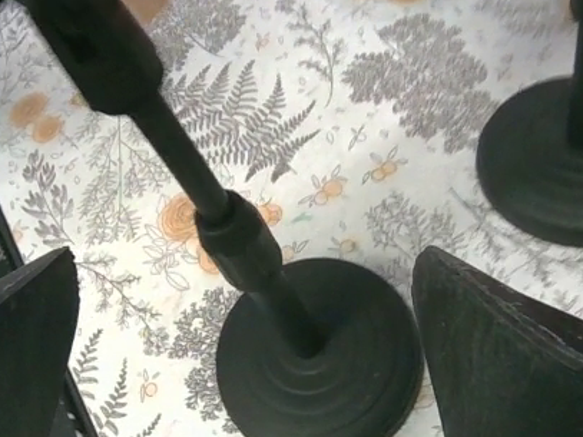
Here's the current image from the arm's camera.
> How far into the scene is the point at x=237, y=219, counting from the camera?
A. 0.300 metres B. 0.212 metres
B
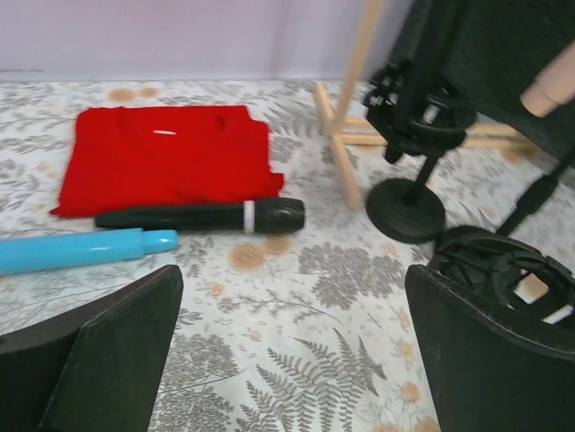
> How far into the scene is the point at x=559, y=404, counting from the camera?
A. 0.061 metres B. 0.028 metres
A
